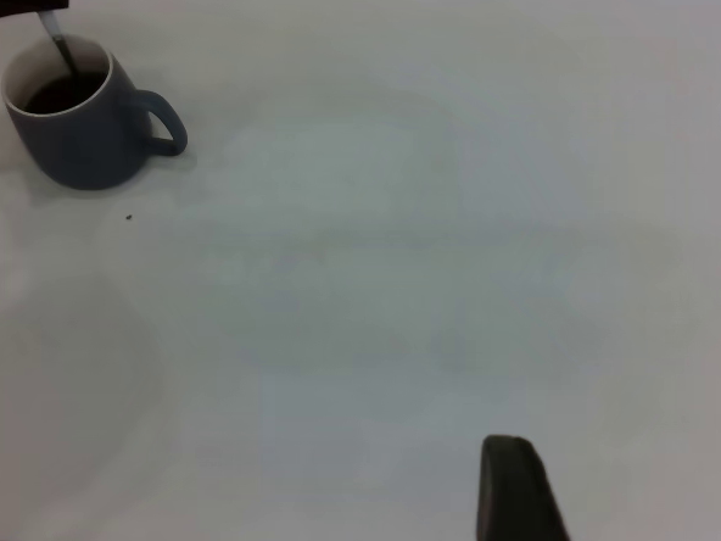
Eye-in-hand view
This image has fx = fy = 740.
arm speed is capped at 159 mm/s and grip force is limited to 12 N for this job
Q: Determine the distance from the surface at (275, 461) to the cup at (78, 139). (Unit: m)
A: 0.274 meters
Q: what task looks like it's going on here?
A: maybe stirring a drink
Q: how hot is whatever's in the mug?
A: can't tell from a photo
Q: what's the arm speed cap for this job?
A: 159 mm/s
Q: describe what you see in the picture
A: a dark grey mug with dark liquid and a thin utensil in it sits in the top left of a plain pale surface, with a dark gripper-like tip poking in at the bottom.
